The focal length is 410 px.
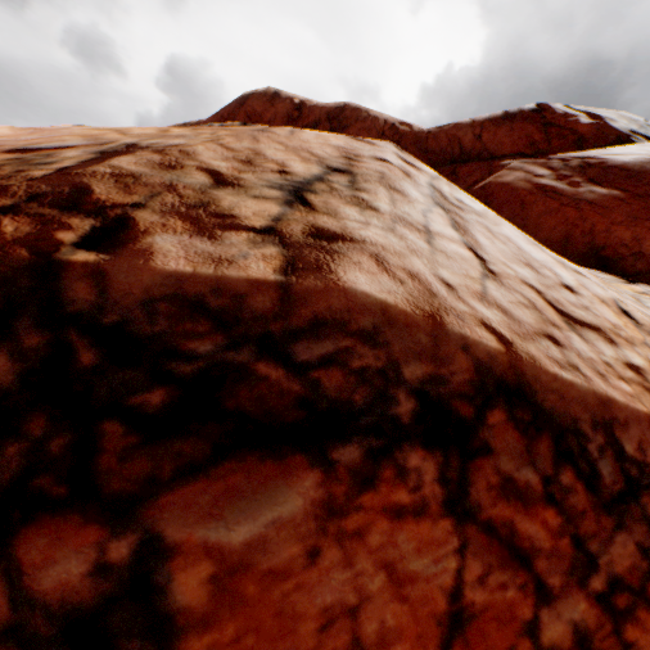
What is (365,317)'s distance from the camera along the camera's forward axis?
8.60 feet

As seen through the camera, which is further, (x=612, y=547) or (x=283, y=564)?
(x=612, y=547)

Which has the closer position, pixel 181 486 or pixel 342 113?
pixel 181 486

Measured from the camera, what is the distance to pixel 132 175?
3.34 metres

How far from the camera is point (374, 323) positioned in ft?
8.64

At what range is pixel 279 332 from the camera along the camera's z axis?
247cm

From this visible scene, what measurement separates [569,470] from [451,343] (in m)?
1.39

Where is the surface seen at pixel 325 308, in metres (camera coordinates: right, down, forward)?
(0.01, -0.09, 2.56)

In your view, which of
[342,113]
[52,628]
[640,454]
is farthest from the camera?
[342,113]

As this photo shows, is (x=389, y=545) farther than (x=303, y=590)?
Yes

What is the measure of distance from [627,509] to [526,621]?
1270 mm

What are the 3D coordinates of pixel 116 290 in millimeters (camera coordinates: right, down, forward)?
(-1151, -181, 2374)

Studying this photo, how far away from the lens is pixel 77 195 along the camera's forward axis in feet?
9.63

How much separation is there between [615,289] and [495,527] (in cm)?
527

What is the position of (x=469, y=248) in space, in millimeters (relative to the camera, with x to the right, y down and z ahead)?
(1432, -745, 4030)

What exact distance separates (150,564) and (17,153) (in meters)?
3.86

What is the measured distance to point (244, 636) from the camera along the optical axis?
205cm

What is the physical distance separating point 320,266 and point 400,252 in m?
0.83

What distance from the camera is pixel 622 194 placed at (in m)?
10.3

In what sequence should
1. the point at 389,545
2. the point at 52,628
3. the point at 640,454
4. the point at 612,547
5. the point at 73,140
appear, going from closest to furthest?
the point at 52,628 → the point at 389,545 → the point at 612,547 → the point at 640,454 → the point at 73,140

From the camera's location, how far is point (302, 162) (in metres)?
4.26

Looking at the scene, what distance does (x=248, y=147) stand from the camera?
433cm

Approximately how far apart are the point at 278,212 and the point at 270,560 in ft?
7.90
